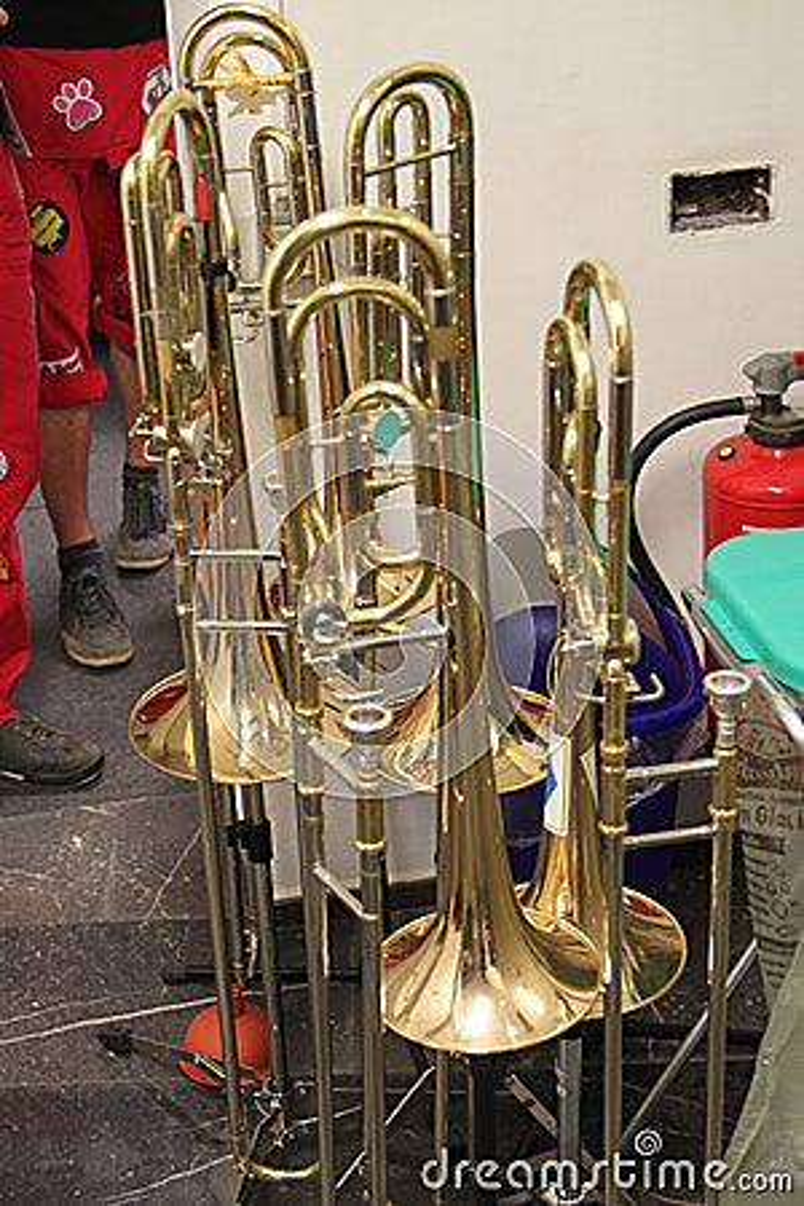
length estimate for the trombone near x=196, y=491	3.8 feet.
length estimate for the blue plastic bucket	1.3 feet.
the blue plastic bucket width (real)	0.8 feet.
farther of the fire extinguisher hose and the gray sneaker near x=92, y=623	The gray sneaker.
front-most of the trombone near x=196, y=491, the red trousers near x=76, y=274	The trombone.
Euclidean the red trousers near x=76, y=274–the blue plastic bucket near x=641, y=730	4.3 feet.
